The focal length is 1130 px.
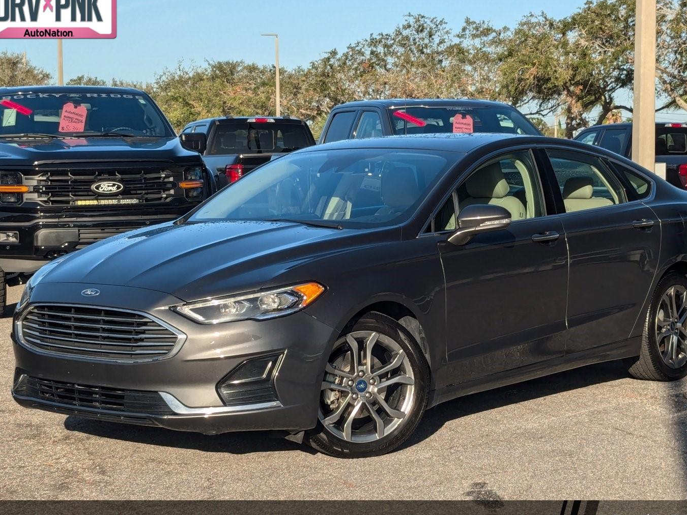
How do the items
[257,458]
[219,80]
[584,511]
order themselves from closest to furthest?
[584,511] < [257,458] < [219,80]

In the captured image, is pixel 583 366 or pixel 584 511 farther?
pixel 583 366

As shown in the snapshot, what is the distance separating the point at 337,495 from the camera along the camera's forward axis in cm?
496

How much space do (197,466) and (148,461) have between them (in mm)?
281

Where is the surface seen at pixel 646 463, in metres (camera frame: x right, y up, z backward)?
(1.47, -1.00, -5.44)

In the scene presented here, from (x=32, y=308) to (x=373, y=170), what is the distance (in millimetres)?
2076

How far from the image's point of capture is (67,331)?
5525mm

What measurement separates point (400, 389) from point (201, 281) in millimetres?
1169

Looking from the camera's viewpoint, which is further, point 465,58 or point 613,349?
point 465,58

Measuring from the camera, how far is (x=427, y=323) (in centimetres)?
575

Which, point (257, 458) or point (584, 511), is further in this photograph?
point (257, 458)

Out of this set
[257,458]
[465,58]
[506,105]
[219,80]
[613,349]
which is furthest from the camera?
[219,80]

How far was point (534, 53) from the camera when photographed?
3902 cm

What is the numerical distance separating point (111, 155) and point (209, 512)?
20.0 feet

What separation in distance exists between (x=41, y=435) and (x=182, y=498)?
1.49 m

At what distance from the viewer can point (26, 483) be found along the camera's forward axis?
5239 millimetres

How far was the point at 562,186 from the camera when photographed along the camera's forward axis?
6.86m

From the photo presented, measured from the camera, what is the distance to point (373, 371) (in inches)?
218

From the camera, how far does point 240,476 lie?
5.27 meters

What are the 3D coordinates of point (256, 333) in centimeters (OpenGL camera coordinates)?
(-39, -35, -514)

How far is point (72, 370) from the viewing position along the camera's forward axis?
543 cm

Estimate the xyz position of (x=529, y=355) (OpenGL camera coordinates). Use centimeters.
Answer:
(105, -55, -634)

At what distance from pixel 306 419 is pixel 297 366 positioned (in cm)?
26
